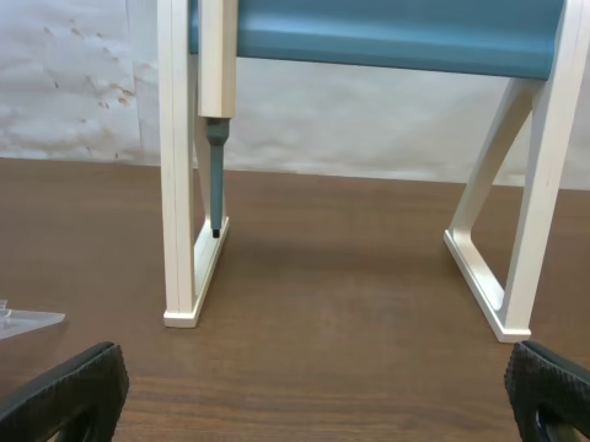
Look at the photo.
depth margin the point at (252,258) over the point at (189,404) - 154 millimeters.
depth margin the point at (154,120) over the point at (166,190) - 293 millimeters.
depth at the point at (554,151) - 290 millimeters.
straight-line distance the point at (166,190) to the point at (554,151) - 295 millimeters.
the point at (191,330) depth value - 340 millimeters.
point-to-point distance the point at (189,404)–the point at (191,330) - 71 millimeters.
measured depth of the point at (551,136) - 287 millimeters.
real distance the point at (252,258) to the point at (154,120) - 302 millimeters.
